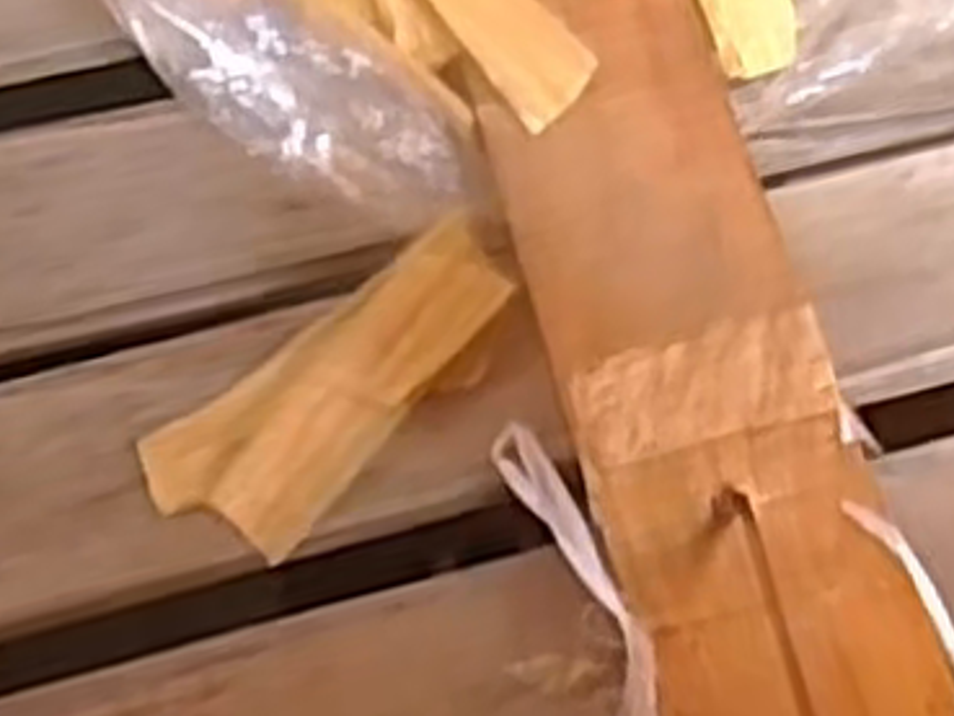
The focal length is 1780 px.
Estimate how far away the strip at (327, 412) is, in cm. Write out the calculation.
Endpoints: (161, 516), (510, 261)
Real size ≈ 9.9 cm
Size in the image = √((510 - 161)² + (516 - 261)²) = 432 px
Distance from the camera = focal length · real size / size in the image = 1780 · 9.9 / 432 = 40.8 cm
